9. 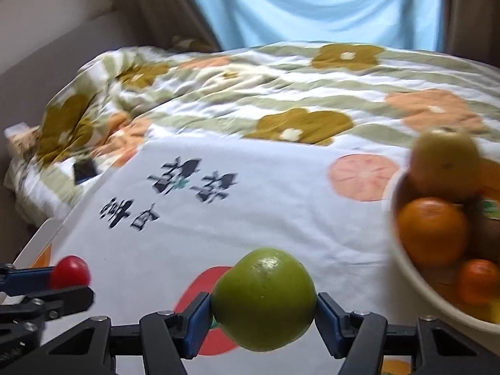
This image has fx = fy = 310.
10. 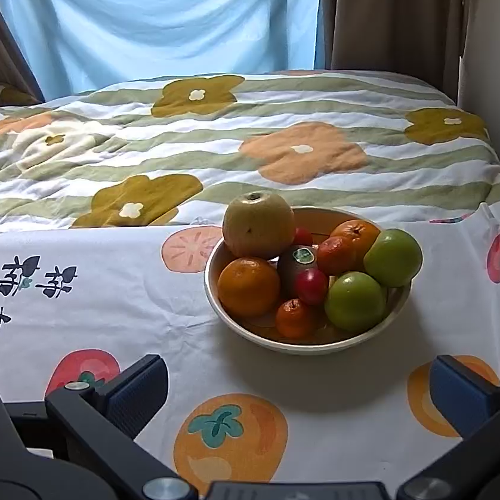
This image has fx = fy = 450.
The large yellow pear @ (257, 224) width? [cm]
7.2 cm

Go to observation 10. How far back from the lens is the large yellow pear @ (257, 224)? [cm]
41.9 cm

